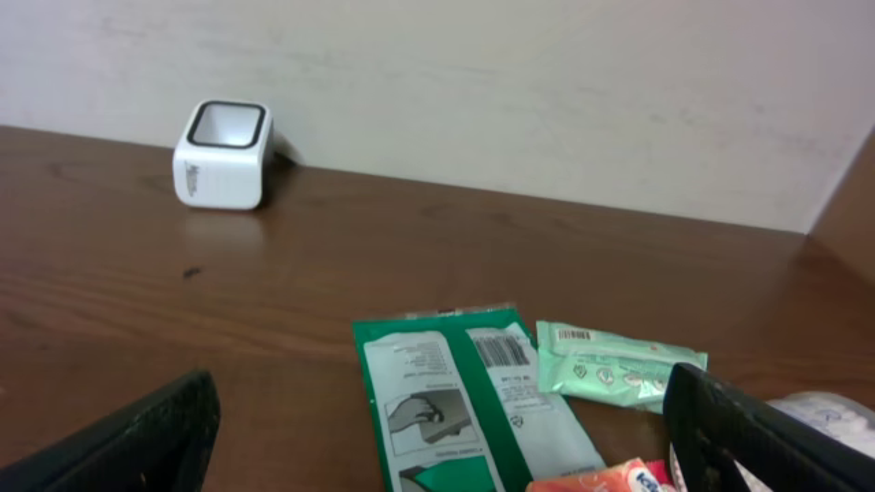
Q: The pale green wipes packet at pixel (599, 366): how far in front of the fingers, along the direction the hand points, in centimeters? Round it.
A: 18 centimeters forward.
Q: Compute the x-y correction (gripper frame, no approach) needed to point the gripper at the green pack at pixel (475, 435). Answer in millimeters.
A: The sideways and vertical offset from the gripper's axis to the green pack at pixel (475, 435) is 24 millimeters right and 142 millimeters down.
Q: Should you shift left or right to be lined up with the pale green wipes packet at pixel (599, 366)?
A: Right for the pale green wipes packet at pixel (599, 366).
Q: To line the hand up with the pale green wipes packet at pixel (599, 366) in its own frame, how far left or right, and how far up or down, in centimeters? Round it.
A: Aligning the claw with the pale green wipes packet at pixel (599, 366) in gripper coordinates takes 12 centimeters right and 14 centimeters down.
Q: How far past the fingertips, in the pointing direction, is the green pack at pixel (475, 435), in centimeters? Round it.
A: The green pack at pixel (475, 435): 12 centimeters.
